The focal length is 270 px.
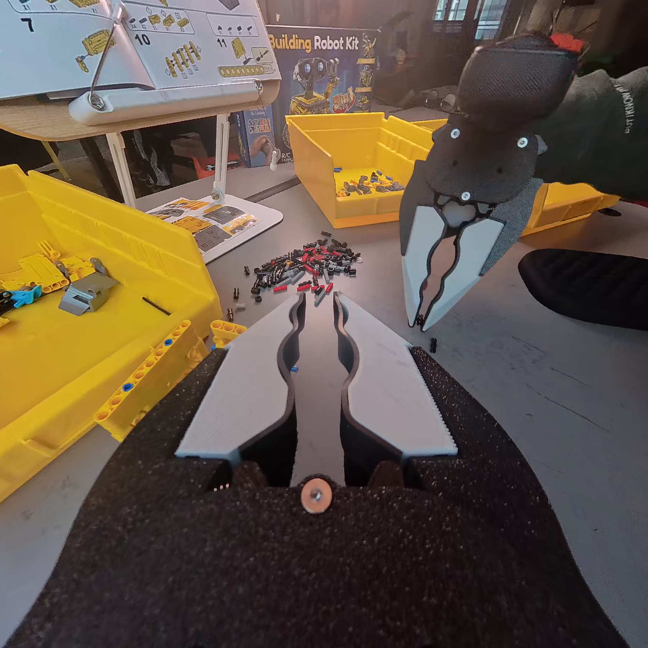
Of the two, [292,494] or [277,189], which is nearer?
[292,494]

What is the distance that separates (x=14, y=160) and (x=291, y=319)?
92.93 inches

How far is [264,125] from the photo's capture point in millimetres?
578

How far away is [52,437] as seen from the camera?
160 mm

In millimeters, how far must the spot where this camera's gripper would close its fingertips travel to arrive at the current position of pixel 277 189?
469

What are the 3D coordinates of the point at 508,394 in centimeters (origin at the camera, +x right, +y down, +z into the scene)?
(15.5, 5.9, 22.8)

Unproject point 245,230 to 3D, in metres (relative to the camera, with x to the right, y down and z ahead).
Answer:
(-0.118, -0.141, 0.408)

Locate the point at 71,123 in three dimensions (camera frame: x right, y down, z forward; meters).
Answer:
(-0.208, -0.165, 0.224)

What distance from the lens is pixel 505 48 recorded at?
117 millimetres

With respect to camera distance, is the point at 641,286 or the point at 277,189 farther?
the point at 277,189

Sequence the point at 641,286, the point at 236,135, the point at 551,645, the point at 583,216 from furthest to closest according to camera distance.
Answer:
the point at 236,135 > the point at 583,216 > the point at 641,286 > the point at 551,645

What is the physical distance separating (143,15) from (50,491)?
1.295ft

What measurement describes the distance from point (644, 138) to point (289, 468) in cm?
39.2

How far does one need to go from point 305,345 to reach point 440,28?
1.034 m

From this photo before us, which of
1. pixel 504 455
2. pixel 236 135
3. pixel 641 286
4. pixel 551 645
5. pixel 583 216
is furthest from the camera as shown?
pixel 236 135

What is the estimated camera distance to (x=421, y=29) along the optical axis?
2.357 feet

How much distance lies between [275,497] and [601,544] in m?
0.224

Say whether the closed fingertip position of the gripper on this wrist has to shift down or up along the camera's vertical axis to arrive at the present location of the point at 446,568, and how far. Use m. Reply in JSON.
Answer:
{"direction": "down", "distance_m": 0.053}

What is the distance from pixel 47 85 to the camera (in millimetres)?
202

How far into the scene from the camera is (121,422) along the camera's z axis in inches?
5.62

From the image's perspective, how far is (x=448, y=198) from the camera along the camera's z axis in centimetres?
21.0

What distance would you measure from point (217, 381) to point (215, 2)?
435mm

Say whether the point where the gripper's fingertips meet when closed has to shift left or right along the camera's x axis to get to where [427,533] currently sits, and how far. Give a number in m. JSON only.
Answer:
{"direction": "right", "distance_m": 0.018}

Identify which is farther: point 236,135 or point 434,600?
point 236,135

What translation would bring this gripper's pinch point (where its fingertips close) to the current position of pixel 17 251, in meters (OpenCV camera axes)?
(-0.357, -0.069, 0.164)

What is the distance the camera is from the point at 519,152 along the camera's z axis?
0.186m

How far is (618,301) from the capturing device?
28.2 centimetres
